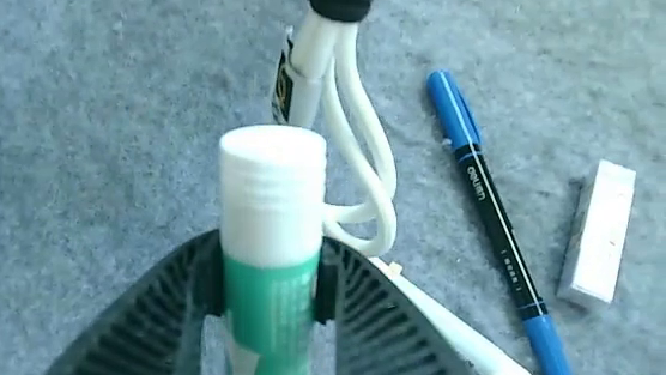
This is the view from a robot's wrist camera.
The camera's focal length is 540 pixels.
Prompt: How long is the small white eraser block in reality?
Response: 61 millimetres.

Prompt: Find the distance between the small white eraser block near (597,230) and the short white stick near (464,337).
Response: 69 millimetres.

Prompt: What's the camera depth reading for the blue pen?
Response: 222 millimetres.

